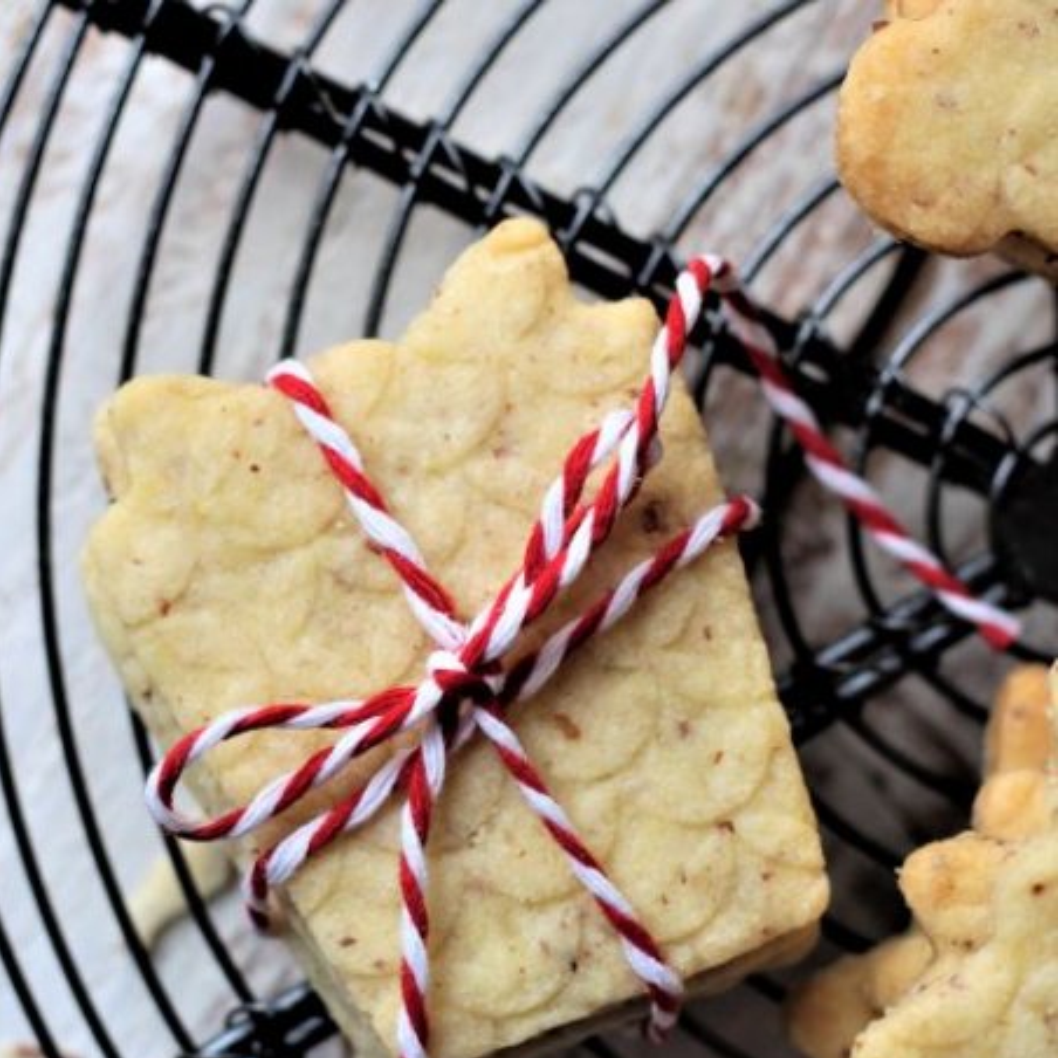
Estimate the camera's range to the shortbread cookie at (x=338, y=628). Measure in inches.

10.2 inches

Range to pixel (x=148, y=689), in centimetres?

26.5 centimetres

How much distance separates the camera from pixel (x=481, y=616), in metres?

0.255 metres

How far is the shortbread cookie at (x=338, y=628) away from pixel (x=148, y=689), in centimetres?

1.6 centimetres

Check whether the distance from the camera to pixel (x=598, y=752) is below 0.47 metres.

Yes

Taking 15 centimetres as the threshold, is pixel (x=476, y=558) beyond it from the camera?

Yes

